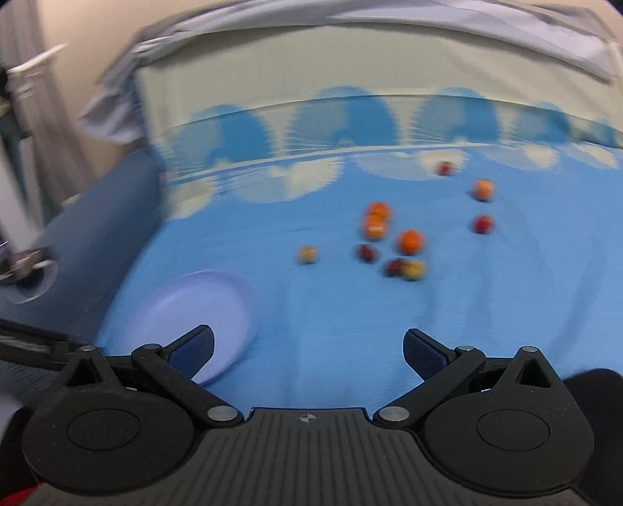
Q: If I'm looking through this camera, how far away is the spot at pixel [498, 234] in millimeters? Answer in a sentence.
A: The spot at pixel [498, 234] sits about 381 millimeters away.
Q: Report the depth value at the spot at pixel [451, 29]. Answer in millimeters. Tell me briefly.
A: Looks like 476 millimeters.
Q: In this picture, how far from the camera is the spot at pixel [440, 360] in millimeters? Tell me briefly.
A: Depth: 93 millimeters.
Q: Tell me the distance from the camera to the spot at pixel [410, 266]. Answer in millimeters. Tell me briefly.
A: Somewhere near 355 millimeters.
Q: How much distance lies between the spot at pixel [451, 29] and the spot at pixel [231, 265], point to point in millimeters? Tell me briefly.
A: About 742 millimeters, straight-line.
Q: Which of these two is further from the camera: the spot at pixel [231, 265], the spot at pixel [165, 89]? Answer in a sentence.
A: The spot at pixel [165, 89] is further.
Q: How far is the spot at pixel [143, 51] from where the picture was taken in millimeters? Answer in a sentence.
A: It's 515 millimeters away.
